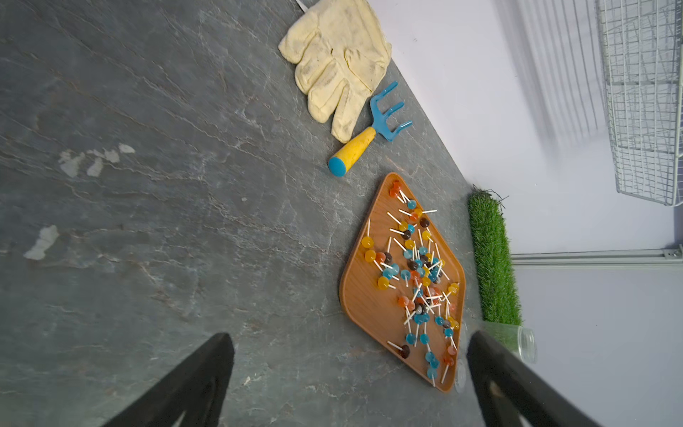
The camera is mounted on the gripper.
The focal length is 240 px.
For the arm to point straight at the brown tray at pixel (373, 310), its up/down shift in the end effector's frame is 16.0 centimeters down.
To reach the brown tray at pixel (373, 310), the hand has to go right.
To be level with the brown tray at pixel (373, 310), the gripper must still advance 16.0 centimeters.
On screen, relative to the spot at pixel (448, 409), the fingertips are higher.
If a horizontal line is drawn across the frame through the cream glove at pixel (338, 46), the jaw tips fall below it.
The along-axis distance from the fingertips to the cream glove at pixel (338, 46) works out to 33.4 centimeters.
